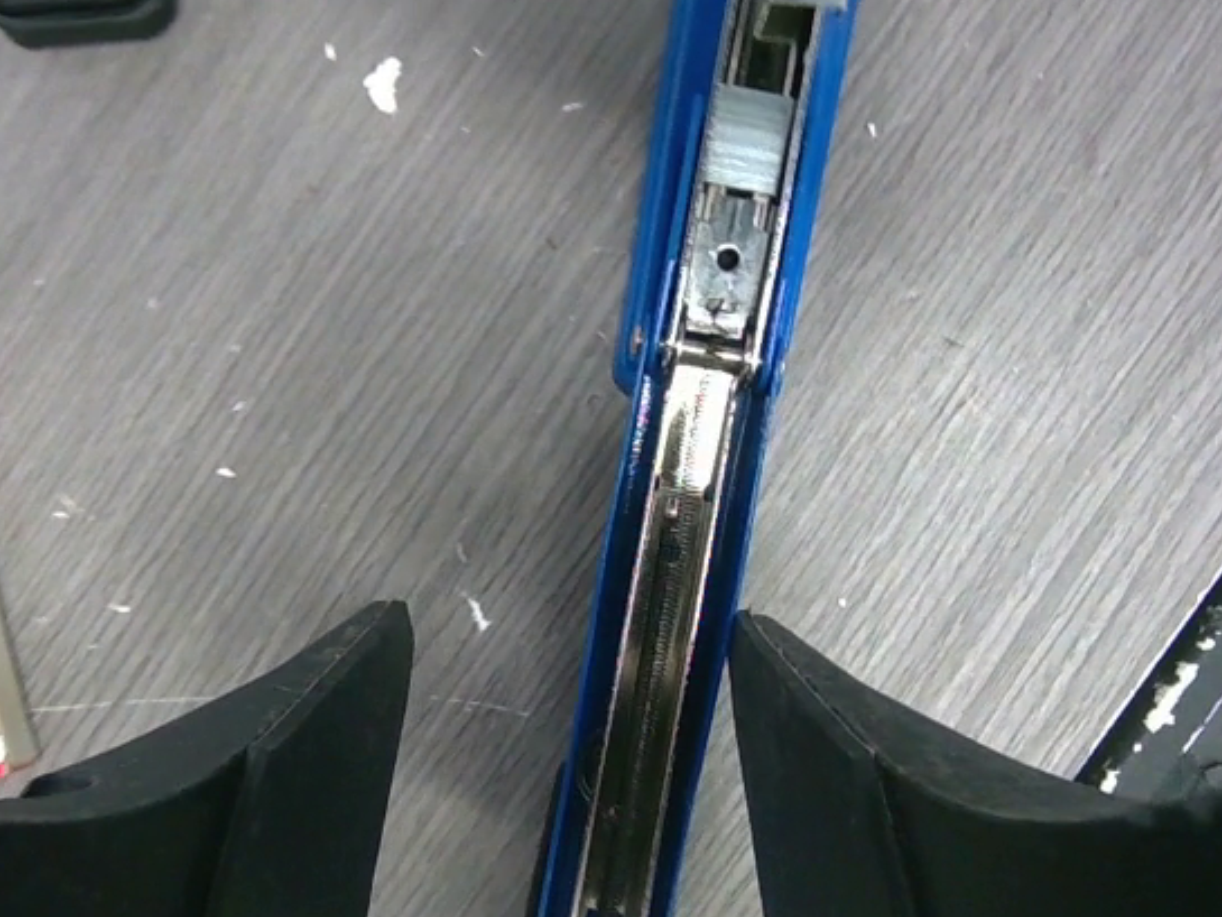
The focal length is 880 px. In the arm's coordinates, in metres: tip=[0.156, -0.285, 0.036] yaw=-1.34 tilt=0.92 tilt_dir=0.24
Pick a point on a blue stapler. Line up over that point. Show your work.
Blue stapler: at (754, 61)
Where the gripper would land: (569, 616)
Offset right in the picture: about 0.031 m
Offset up in the picture: about 0.094 m
Picture right, in the arm's axes = (cos(yaw), sin(yaw)) = (cos(-1.34), sin(-1.34)) = (0.229, -0.973)
Picture up, in the arm's axes = (-sin(yaw), cos(yaw)) = (0.973, 0.229)
Move = offset right * picture right + offset up * picture up = 0.031 * (0.229, -0.973) + 0.094 * (0.973, 0.229) = (0.099, -0.009) m
Target = tip + move = (0.156, -0.285) + (0.099, -0.009) = (0.255, -0.294) m
Distance to move = sqrt(0.099^2 + (-0.009)^2) = 0.099 m
Lined up before moving (within 0.02 m)? 0.099 >= 0.02, so no
